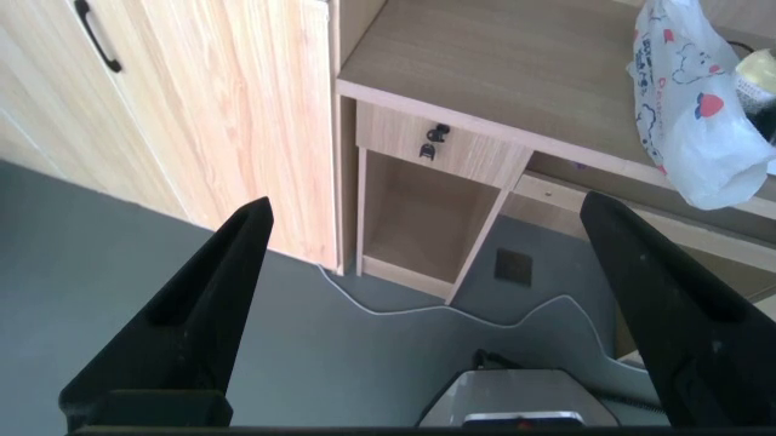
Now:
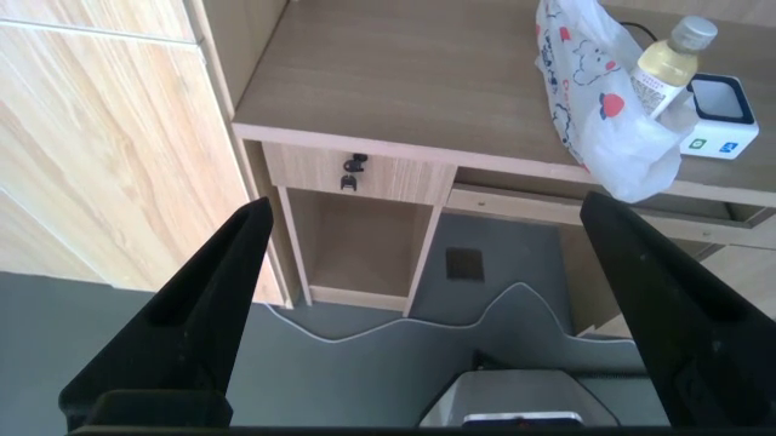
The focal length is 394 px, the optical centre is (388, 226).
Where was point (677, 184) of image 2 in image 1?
[755, 201]
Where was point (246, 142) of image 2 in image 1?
[343, 99]
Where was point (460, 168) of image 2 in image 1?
[535, 153]
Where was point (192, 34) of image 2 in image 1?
out of view
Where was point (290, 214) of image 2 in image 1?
[364, 178]
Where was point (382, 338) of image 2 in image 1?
[421, 320]
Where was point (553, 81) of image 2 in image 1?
[643, 83]
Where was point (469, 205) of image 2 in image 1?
[536, 194]
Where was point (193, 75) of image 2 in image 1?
[315, 30]
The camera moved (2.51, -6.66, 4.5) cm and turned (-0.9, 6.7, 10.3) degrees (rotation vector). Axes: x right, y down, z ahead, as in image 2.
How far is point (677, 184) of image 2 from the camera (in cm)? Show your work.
Same point in image 1: (755, 201)
Lens distortion: small
With the camera's turn undone = (755, 201) rotated by (0.9, -6.7, -10.3) degrees = (668, 142)
Parallax in y = 142 − 184 = -42 px
Pixels from centre = 142 − 226 = -84 px
Depth = (focal length × move down − pixels from centre × move ahead) / parallax = (394 × (-6.66) − (-84) × 4.5) / (-42) = (-2624.04 − (-378)) / (-42) = -2246.04 / (-42) = 53.5 cm
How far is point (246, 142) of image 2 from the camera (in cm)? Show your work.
Same point in image 1: (343, 99)
Lens distortion: small
With the camera's turn undone = (343, 99) rotated by (0.9, -6.7, -10.3) degrees = (272, 104)
Parallax in y = 104 − 142 = -38 px
Pixels from centre = 104 − 226 = -122 px
Depth = (focal length × move down − pixels from centre × move ahead) / parallax = (394 × (-6.66) − (-122) × 4.5) / (-38) = (-2624.04 − (-549)) / (-38) = -2075.04 / (-38) = 54.6 cm
